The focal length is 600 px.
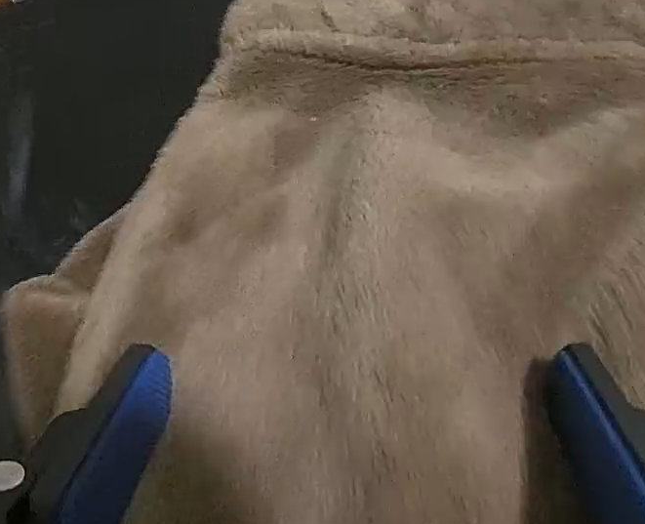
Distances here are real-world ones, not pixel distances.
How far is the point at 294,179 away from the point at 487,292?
0.058 metres

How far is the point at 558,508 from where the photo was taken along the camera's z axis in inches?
3.90

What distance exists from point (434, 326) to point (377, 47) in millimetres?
82

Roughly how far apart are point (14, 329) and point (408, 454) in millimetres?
105

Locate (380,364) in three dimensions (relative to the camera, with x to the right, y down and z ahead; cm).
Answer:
(1.1, 2.1, 12.0)

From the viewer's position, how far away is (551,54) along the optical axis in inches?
5.86

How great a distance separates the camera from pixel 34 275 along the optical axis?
20.5 cm

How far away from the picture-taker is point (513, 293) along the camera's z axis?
0.415ft

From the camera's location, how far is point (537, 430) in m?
0.109

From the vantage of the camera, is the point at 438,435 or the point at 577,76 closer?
the point at 438,435

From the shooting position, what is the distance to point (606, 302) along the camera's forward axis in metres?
0.121

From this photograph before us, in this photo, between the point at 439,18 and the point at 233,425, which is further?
the point at 439,18

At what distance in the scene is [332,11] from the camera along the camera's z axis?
0.542 ft

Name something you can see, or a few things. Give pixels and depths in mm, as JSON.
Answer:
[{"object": "brown fleece garment", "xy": [613, 191], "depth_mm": 133}]

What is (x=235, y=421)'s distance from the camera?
12.2cm

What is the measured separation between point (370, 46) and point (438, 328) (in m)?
0.083

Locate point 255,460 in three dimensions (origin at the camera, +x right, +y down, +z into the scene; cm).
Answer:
(-1.4, 4.0, 11.7)

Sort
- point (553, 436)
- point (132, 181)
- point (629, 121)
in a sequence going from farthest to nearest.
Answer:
point (132, 181), point (629, 121), point (553, 436)
